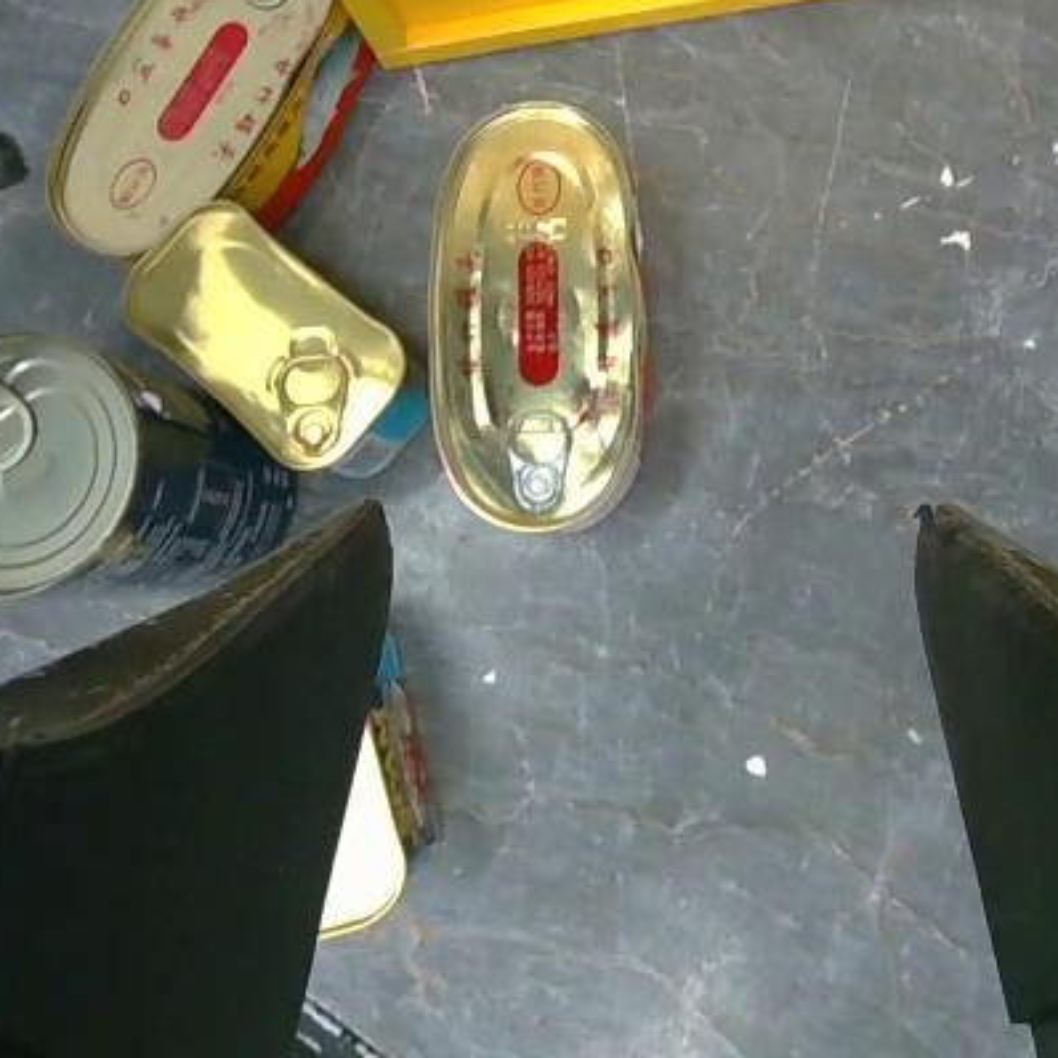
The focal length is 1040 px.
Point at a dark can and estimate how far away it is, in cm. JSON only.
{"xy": [43, 466], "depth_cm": 28.4}
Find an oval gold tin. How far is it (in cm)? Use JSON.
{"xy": [540, 341], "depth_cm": 34.8}
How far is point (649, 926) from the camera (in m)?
0.351
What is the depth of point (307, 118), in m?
0.381
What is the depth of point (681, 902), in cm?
35.2
